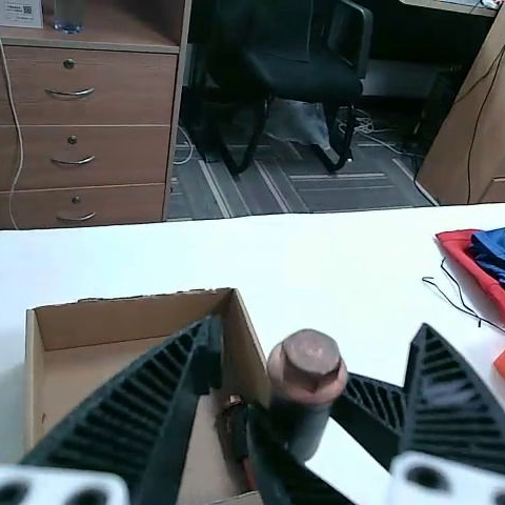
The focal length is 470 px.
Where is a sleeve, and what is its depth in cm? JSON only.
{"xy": [304, 422], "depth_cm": 13.2}
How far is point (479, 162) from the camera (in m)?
1.686
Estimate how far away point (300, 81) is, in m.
1.604
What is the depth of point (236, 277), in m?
0.458
